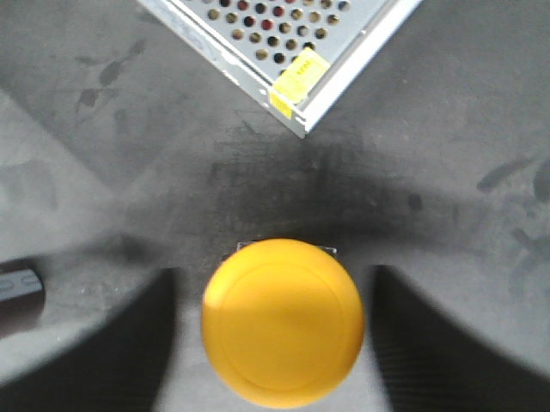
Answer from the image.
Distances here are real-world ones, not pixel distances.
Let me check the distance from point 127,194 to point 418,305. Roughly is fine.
13 centimeters

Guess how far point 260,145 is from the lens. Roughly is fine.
18 centimeters

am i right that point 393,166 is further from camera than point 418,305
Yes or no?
yes

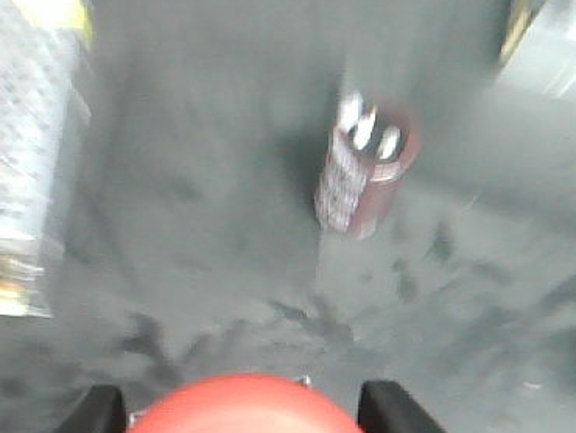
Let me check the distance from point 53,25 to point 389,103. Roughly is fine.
15 centimeters

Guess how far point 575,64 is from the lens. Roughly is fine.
33 centimeters

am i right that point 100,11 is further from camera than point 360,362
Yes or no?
yes

